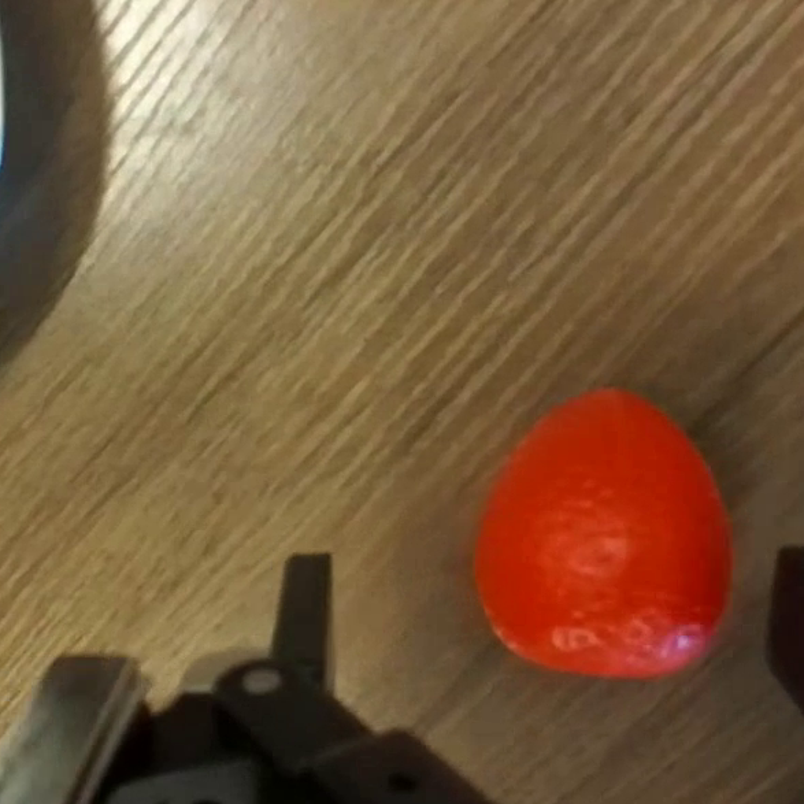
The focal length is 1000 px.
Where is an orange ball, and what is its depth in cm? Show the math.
Location: (606, 534)
Opposite edges: (587, 674), (627, 392)
Apparent size = √((627 − 587)² + (674 − 392)²) = 285 px
Actual size ≈ 4.8 cm
Depth = focal length × actual size ÷ apparent size = 1000 × 4.8 ÷ 285 = 16.8 cm
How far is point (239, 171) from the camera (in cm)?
17.6
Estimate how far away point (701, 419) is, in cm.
18.1
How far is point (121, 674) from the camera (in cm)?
11.9
